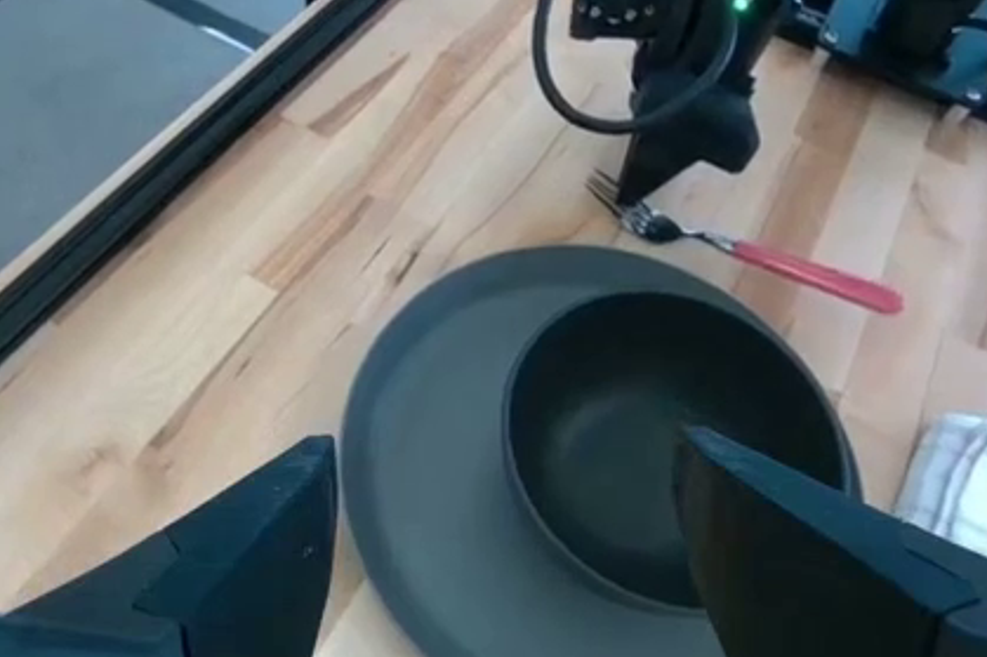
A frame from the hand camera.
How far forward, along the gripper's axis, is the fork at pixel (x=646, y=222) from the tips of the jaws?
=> Approximately 15.2 inches
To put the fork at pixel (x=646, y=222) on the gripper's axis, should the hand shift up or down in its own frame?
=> Down
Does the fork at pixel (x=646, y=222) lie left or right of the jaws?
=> Right
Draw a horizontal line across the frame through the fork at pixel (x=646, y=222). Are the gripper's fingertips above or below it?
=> Below
